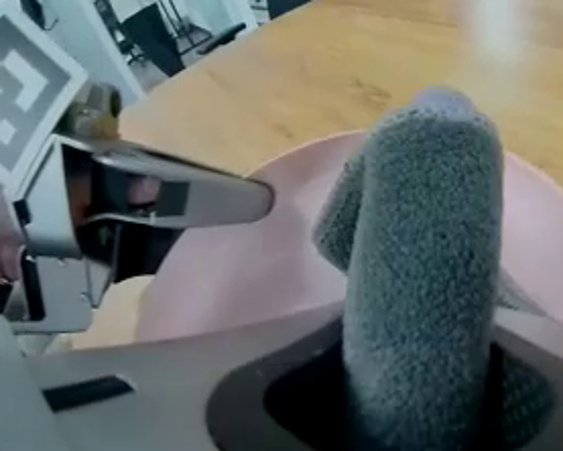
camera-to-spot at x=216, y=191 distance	19.5 centimeters
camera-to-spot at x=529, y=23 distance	23.0 centimeters
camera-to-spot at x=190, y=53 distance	392.6 centimeters
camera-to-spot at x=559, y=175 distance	13.8 centimeters
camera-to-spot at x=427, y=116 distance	6.3 centimeters
